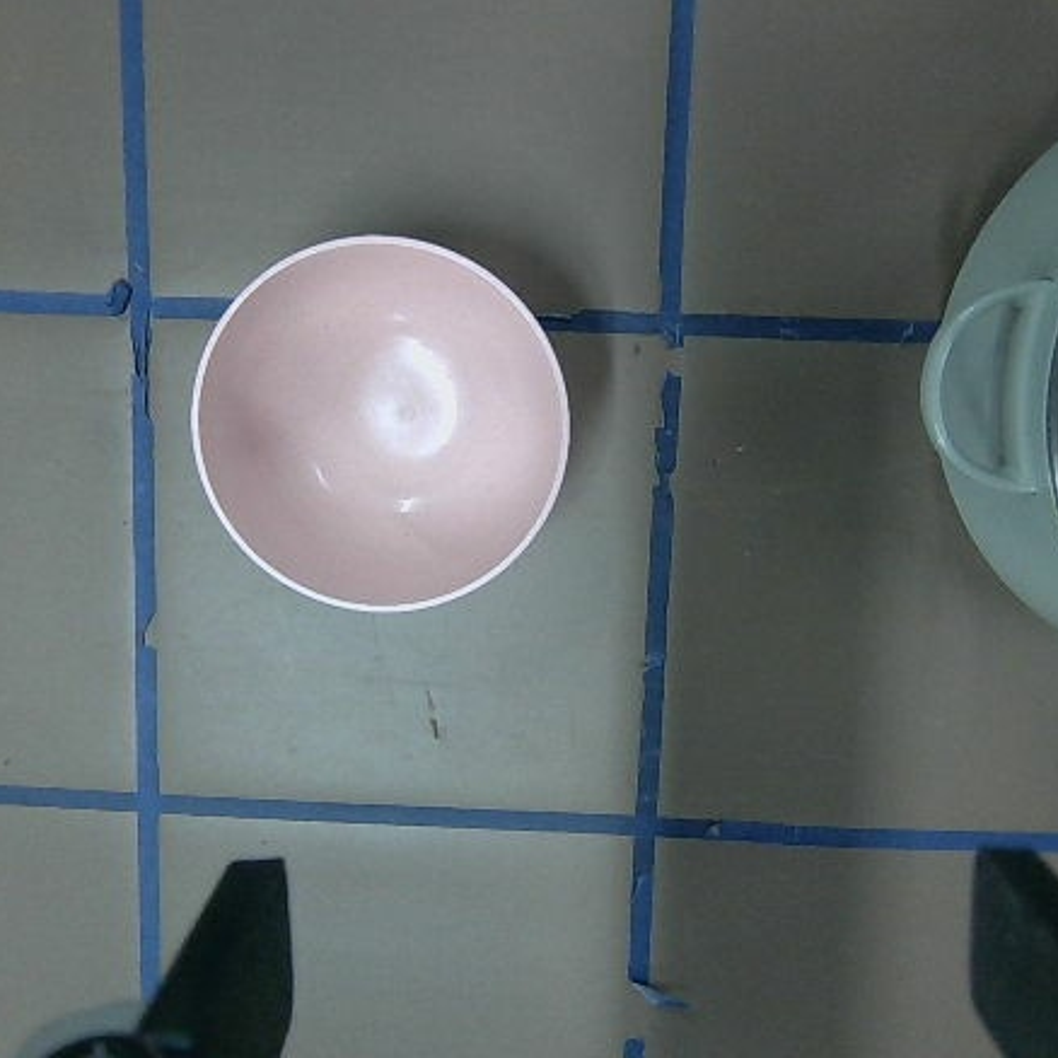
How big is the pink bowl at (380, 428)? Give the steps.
Physical span ≈ 14.9 cm
Edges: (192, 423), (568, 423)
Span in the image = 568 - 192 = 376 px
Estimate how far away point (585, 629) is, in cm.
51.8
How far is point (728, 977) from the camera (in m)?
0.542
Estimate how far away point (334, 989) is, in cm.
55.0
